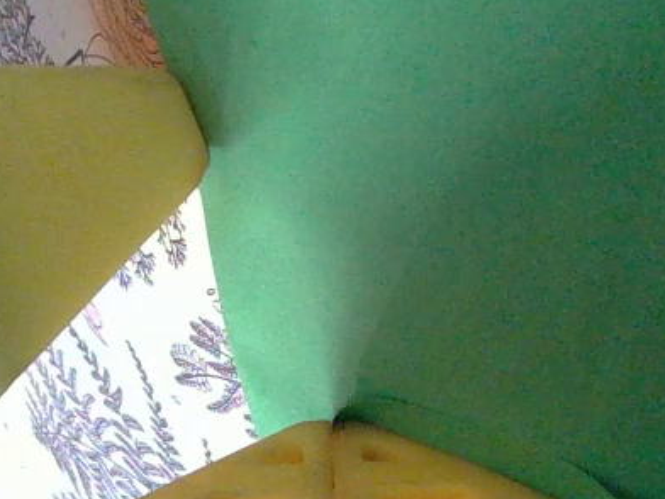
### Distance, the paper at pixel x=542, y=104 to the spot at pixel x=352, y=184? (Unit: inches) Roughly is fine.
1

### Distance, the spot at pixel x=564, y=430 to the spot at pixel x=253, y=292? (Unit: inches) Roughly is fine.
2

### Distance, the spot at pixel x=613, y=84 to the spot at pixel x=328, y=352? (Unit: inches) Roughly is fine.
2

